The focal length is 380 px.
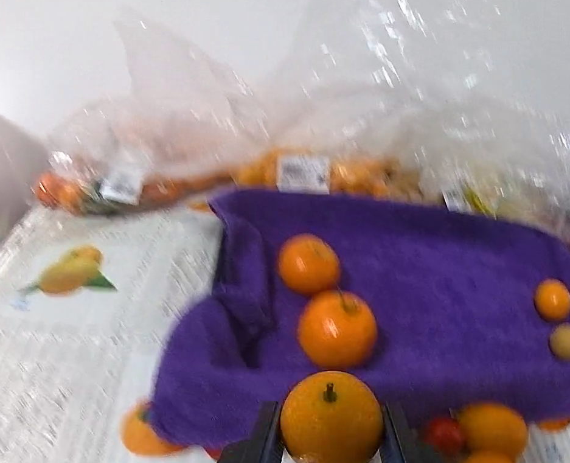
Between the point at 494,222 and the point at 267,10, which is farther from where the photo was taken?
the point at 267,10

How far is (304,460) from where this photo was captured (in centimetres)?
9.1

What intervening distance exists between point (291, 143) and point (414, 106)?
130 mm

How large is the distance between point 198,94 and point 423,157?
22.3 cm

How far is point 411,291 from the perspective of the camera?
27.5cm

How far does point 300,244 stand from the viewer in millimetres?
257

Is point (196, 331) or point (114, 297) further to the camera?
point (114, 297)

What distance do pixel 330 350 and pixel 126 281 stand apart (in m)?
0.166

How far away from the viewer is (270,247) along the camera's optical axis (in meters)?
0.304

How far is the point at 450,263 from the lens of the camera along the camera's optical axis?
1.044 feet

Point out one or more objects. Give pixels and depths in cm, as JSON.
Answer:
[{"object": "fuzzy purple towel", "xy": [428, 285], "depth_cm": 28.4}, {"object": "dull yellowish fruit", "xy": [566, 342], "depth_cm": 21.0}]

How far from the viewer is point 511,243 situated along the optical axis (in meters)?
0.341

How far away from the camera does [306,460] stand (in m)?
0.090

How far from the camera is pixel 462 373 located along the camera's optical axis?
6.49 inches

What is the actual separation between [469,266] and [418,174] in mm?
109

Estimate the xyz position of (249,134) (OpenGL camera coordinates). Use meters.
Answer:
(-0.030, 0.080, -0.301)

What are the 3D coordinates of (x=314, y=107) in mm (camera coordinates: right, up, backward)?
(24, 113, -326)

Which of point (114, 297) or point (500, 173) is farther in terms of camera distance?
point (500, 173)
